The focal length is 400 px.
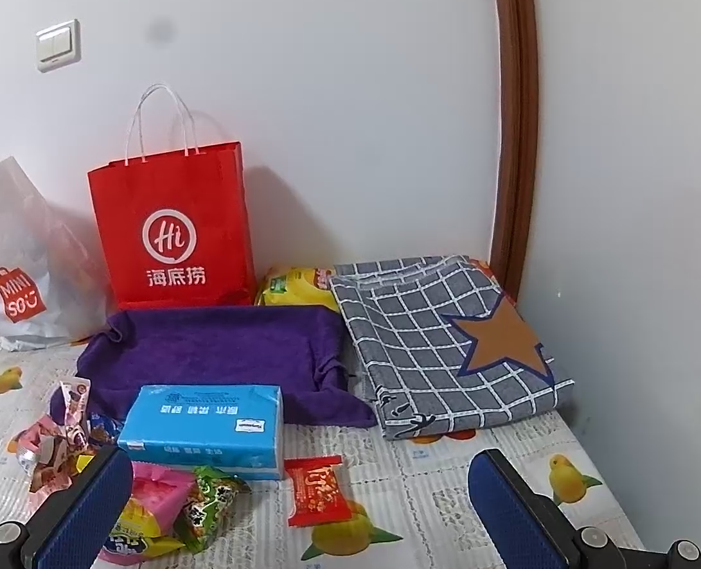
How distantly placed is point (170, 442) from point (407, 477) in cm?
22.9

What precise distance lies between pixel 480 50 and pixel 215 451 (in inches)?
29.22

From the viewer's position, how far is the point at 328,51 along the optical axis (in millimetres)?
574

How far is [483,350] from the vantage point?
0.51m

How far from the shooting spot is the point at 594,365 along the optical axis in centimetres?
51.3

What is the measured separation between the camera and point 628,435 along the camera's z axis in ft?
1.36

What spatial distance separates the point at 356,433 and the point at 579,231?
0.46 metres

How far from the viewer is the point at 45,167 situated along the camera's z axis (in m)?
0.54

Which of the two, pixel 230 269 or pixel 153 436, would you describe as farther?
pixel 230 269

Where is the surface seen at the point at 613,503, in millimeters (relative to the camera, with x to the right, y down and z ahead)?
(290, 215, 303)

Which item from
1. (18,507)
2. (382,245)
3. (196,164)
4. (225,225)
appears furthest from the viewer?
(382,245)

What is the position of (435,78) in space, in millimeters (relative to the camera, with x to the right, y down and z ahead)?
(156, -362, 617)

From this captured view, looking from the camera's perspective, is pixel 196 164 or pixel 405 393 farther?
pixel 196 164

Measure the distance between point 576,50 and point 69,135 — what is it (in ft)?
2.76

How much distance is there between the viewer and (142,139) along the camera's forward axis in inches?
22.50

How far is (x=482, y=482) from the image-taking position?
96 mm

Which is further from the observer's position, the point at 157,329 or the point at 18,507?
the point at 157,329

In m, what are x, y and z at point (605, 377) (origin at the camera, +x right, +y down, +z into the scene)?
(0.380, 0.121, 0.483)

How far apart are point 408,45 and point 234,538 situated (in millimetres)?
731

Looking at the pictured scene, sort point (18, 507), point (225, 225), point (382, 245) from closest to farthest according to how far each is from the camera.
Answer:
point (18, 507) < point (225, 225) < point (382, 245)

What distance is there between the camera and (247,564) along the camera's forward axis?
253 mm

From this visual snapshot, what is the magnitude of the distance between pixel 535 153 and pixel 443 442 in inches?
20.64

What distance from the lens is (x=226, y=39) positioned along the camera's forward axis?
1.754ft
